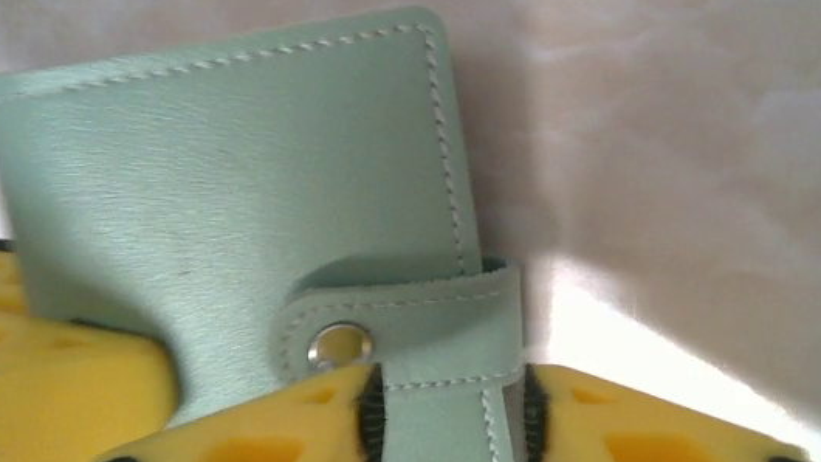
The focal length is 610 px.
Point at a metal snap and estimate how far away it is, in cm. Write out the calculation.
Location: (338, 348)
Edges: (308, 353), (370, 337)
Span in the image = √((370 - 308)² + (353 - 337)²) = 64 px
Physical span ≈ 1.0 cm
Depth = focal length · physical span / span in the image = 610 · 1.0 / 64 = 9.5 cm
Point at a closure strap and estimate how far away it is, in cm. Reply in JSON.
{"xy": [422, 317], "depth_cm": 10.0}
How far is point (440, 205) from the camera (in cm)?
9.8
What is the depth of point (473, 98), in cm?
11.2
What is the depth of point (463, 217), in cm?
9.9
